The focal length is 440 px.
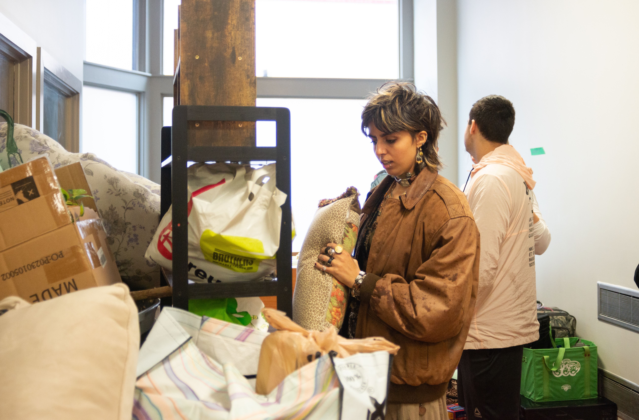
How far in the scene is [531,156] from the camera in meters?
3.22

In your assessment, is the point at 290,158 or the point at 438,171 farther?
the point at 438,171

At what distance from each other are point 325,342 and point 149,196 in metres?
0.93

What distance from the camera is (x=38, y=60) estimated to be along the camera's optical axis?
2582 millimetres

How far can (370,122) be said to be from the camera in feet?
4.33

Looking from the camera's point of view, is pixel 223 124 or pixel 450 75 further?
pixel 450 75

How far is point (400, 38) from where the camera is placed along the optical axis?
4.96 m

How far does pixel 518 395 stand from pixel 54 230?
5.86ft

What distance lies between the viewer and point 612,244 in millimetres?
2395

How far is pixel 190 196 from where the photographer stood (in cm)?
90

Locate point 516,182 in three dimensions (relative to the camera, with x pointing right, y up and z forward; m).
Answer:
(0.84, 0.12, 1.89)

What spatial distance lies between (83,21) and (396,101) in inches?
131

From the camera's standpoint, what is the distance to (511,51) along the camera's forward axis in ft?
11.3

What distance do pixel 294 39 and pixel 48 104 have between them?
2635 millimetres

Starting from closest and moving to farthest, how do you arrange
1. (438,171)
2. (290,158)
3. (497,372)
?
(290,158) → (438,171) → (497,372)

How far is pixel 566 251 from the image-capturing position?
9.20 feet

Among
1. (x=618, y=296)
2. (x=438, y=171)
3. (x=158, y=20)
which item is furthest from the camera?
(x=158, y=20)

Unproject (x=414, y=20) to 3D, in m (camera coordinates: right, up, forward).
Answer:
(1.06, 2.12, 4.92)

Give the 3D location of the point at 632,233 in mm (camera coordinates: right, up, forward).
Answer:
(1598, -122, 2252)

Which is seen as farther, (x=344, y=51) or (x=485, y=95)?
(x=344, y=51)

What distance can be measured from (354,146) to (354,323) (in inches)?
147

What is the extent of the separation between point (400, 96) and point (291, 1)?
4.02 m

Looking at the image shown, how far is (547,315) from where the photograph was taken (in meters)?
2.65
